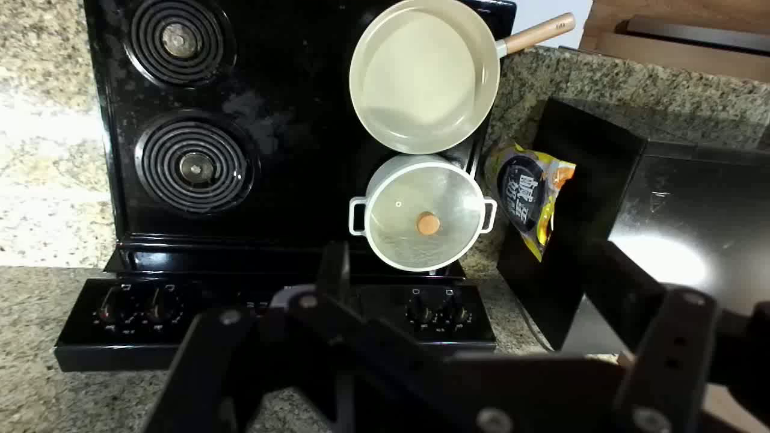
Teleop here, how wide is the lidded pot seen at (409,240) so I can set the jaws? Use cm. about 23.8 cm
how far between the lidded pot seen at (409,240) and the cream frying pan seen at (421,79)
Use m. about 0.321 m
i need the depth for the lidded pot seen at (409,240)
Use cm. about 90.7 cm
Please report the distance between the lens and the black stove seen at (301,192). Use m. about 0.931 m
